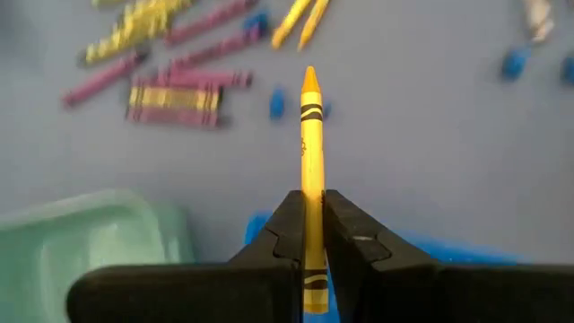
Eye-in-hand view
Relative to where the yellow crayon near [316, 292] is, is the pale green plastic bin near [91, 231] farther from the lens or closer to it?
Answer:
farther
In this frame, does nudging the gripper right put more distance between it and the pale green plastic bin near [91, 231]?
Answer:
yes
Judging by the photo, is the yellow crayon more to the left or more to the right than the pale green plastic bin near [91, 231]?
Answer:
right
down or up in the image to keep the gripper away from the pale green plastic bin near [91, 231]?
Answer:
up
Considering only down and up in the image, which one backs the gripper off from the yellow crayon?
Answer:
up
